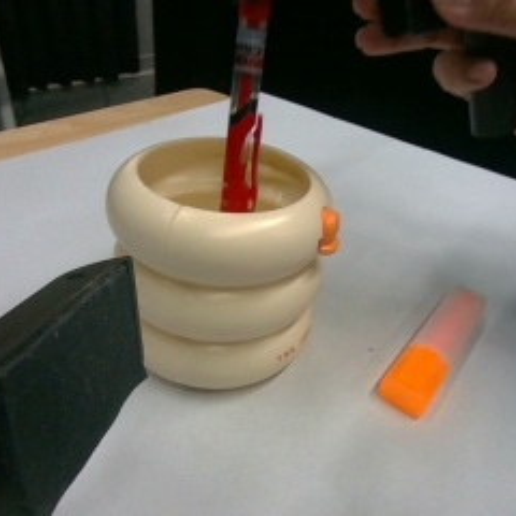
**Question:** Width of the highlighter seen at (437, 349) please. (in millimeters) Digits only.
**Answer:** 27

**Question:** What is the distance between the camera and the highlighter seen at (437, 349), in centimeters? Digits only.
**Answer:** 26.3

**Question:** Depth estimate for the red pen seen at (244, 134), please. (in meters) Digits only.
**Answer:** 0.200

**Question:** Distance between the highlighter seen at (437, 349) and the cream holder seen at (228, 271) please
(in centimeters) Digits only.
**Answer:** 13.5

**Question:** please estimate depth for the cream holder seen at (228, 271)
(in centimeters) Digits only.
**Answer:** 18.7

